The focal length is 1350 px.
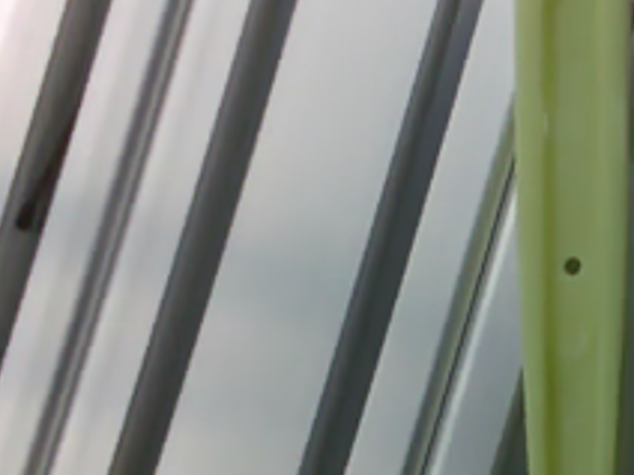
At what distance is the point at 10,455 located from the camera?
0.311m

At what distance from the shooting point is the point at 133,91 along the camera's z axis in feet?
1.024

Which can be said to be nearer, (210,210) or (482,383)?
(482,383)

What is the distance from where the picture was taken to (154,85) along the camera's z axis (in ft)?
1.020

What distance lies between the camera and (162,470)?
0.301 meters

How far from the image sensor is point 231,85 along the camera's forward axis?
30.7 centimetres

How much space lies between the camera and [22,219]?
318 mm

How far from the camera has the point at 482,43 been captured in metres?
0.291

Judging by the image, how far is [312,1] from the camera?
30.2 cm

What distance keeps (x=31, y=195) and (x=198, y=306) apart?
1.80 inches

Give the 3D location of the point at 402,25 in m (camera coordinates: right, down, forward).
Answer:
(0.018, -0.046, 0.296)

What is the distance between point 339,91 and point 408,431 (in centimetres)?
7.5

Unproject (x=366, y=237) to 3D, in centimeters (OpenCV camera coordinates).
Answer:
(1.0, 0.0, 29.3)

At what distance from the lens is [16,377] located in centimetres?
31.2

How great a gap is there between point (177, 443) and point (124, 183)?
5.8 cm

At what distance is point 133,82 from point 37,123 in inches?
0.93

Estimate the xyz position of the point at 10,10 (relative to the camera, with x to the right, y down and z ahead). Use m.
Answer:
(-0.066, -0.050, 0.322)

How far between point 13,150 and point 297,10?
0.231 ft

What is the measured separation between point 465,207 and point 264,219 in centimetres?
4.4
